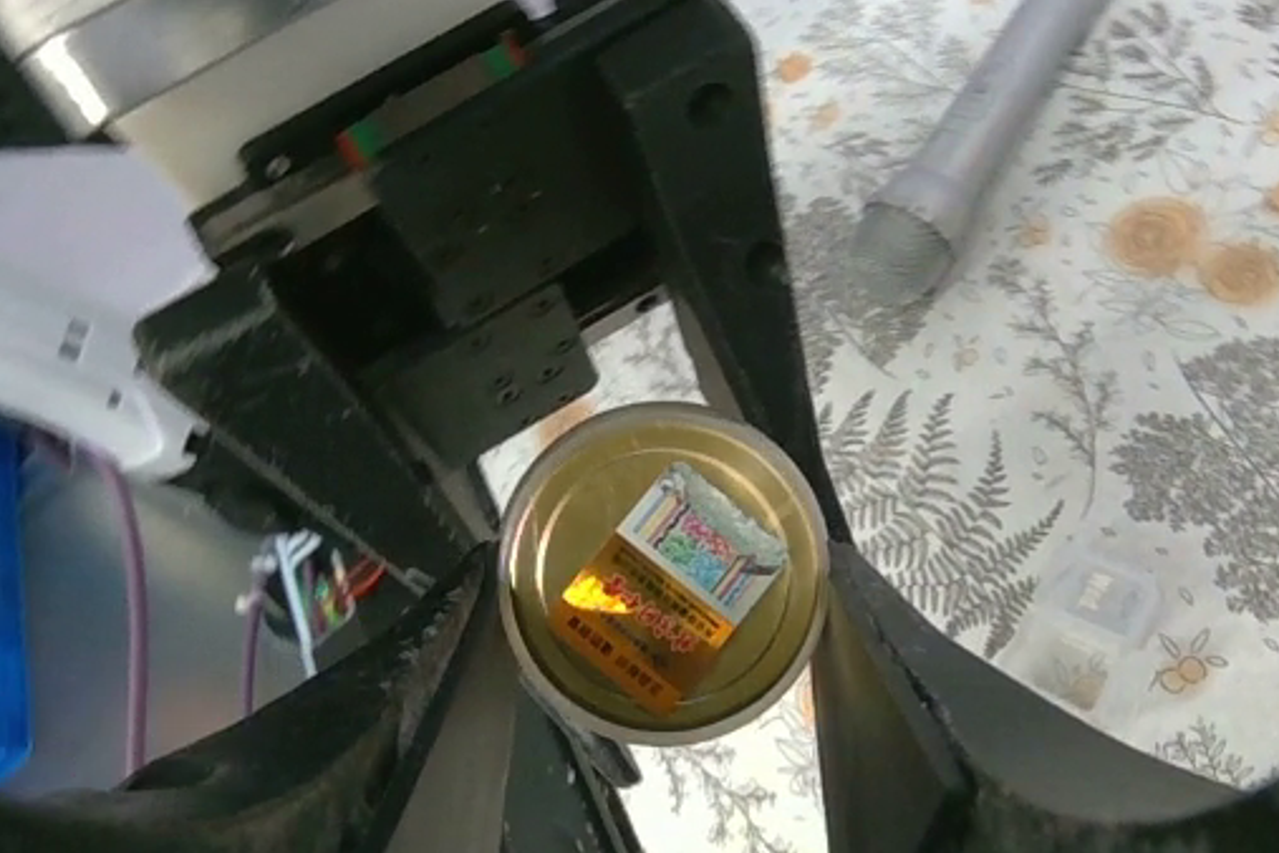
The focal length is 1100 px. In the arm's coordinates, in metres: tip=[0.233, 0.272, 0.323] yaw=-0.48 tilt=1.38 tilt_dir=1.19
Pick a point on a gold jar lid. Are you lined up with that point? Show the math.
Gold jar lid: pixel (591, 478)
Spot straight below the gripper: (665, 560)
Offset right in the image ≈ 0.002 m
Offset up in the image ≈ 0.002 m
Image right, in the arm's axes = (cos(yaw), sin(yaw)) = (cos(-0.48), sin(-0.48)) = (0.887, -0.462)
Image up, in the arm's axes = (-sin(yaw), cos(yaw)) = (0.462, 0.887)
Move = offset right × image right + offset up × image up = 0.002 × (0.887, -0.462) + 0.002 × (0.462, 0.887) = (0.003, 0.001) m
Goal = tip + move = (0.233, 0.272) + (0.003, 0.001) = (0.236, 0.273) m
Distance to move = √(0.003² + 0.001²) = 0.003 m
Lined up (within 0.02 m)? 0.003 < 0.02, so yes
